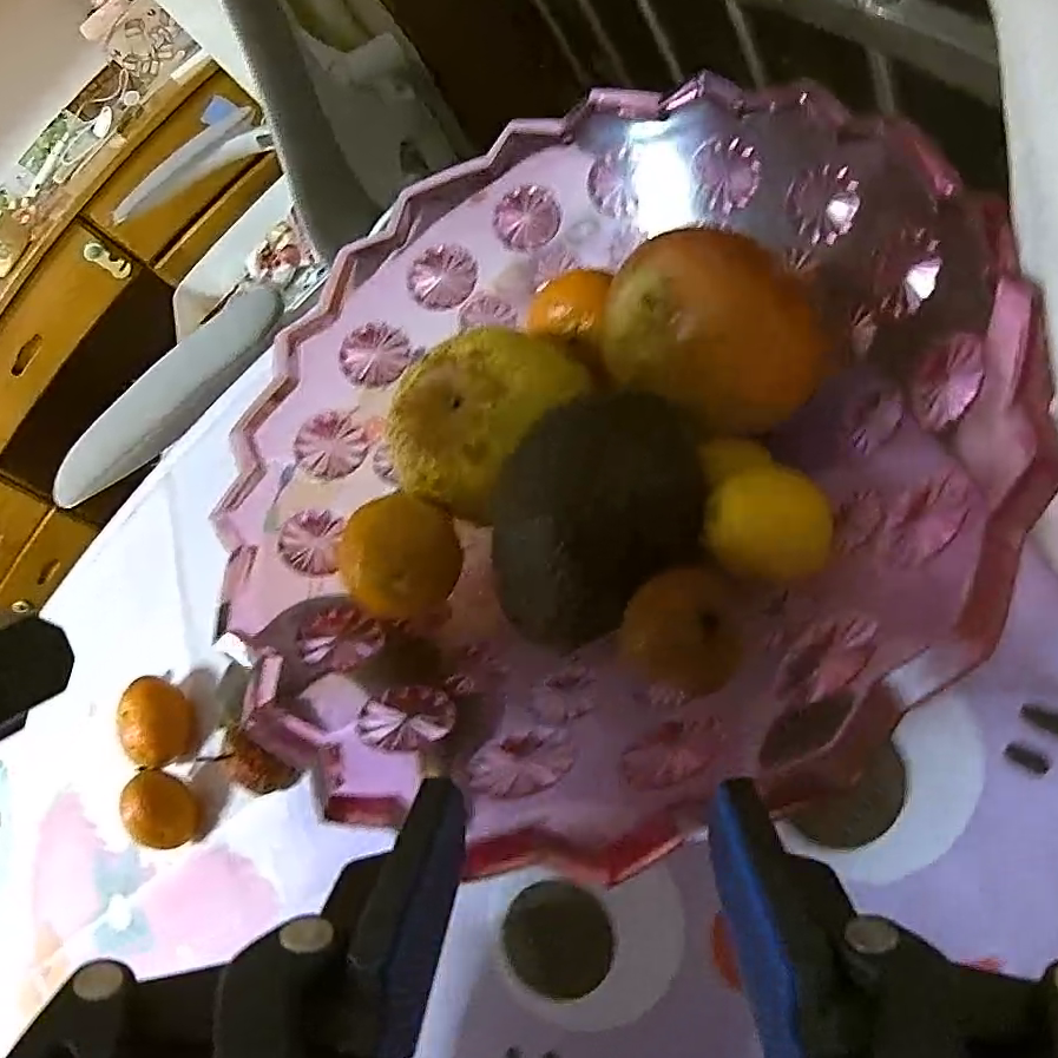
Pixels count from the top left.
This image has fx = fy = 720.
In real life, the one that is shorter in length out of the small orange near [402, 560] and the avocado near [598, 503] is the small orange.
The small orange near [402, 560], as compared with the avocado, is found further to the left in the image.
